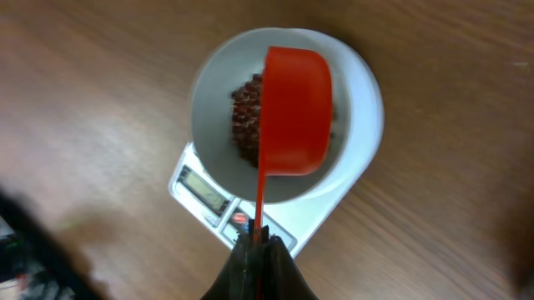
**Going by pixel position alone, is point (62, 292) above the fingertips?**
No.

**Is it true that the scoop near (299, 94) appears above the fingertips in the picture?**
Yes.

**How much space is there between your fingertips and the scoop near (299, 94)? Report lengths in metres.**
0.057 meters.

